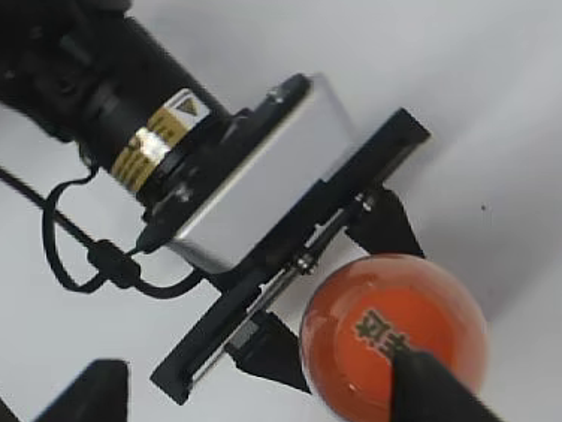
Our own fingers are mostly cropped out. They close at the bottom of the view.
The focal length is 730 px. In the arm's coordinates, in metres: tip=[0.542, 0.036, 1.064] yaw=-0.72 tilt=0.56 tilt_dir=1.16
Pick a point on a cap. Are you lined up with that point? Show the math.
Cap: pixel (389, 332)
Spot straight below the gripper: (315, 379)
Error right in the image ~ 0.021 m
Error up in the image ~ 0.013 m
Image right, in the arm's axes = (cos(yaw), sin(yaw)) = (cos(-0.72), sin(-0.72)) = (0.752, -0.659)
Image up, in the arm's axes = (-sin(yaw), cos(yaw)) = (0.659, 0.752)
Move = error right * image right + error up * image up = 0.021 * (0.752, -0.659) + 0.013 * (0.659, 0.752) = (0.024, -0.004) m
Goal = tip + move = (0.542, 0.036) + (0.024, -0.004) = (0.566, 0.032) m
Distance to move = sqrt(0.024**2 + (-0.004)**2) = 0.024 m
Lined up (within 0.02 m)? 0.024 >= 0.02, so no
